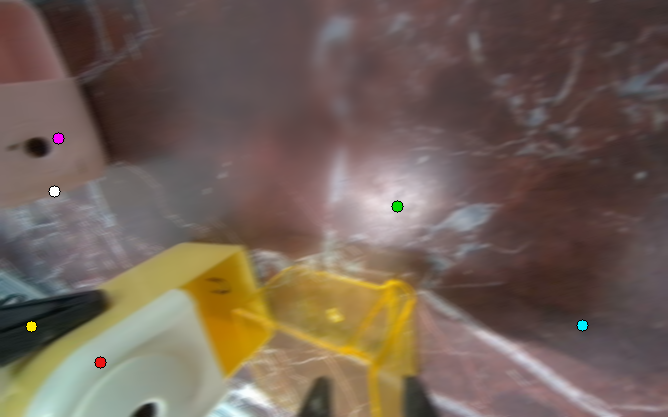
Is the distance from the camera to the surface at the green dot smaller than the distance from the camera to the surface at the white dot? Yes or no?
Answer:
Yes.
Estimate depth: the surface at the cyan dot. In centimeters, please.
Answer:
9
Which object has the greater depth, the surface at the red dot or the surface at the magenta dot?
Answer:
surface at the magenta dot
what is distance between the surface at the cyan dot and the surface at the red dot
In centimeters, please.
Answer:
14
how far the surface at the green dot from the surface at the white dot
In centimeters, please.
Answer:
16
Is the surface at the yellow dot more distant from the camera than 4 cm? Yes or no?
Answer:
Yes.
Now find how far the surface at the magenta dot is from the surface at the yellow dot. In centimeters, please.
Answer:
9
